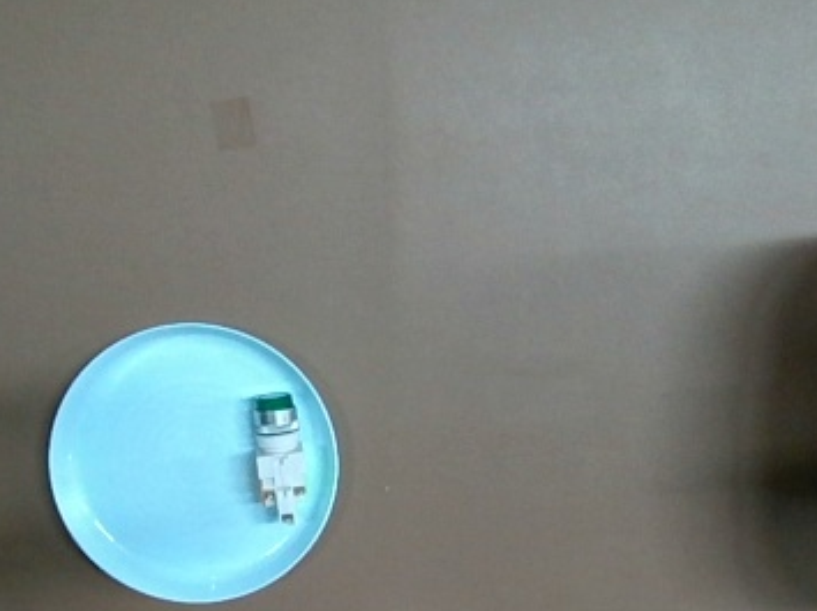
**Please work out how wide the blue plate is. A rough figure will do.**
18 cm

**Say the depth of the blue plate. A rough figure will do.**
58 cm

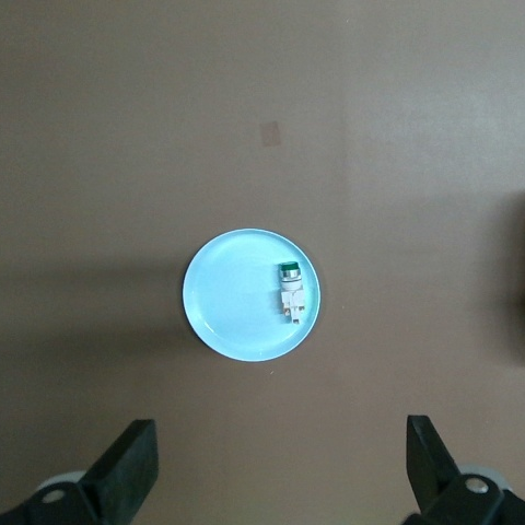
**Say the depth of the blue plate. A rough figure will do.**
58 cm

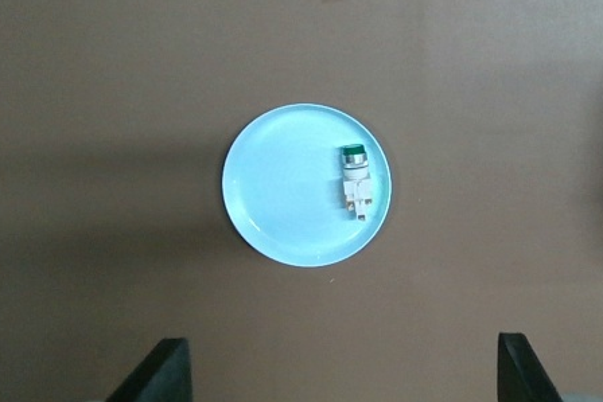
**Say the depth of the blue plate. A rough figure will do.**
58 cm

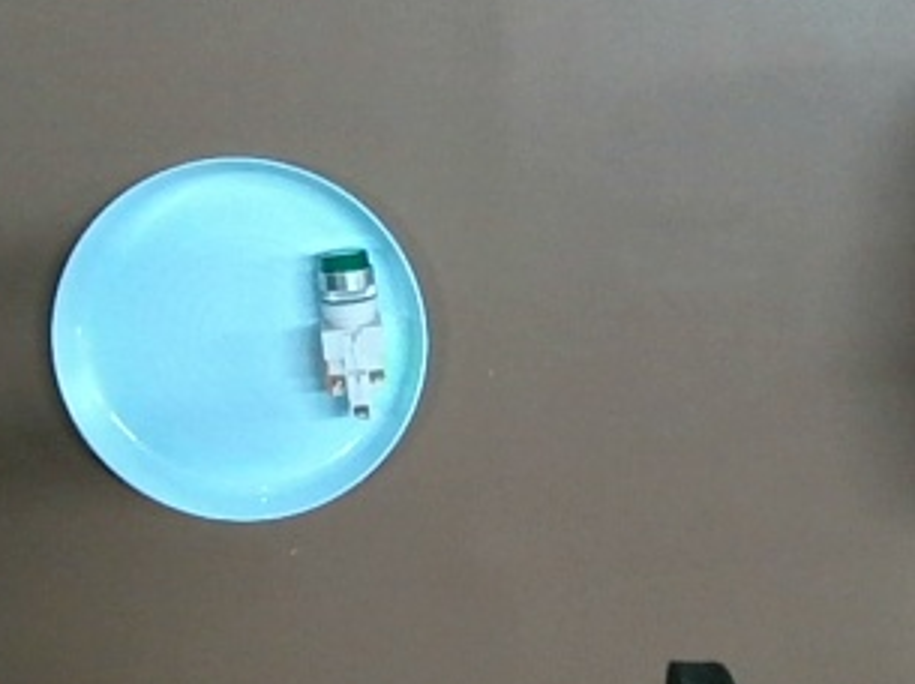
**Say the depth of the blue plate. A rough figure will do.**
58 cm

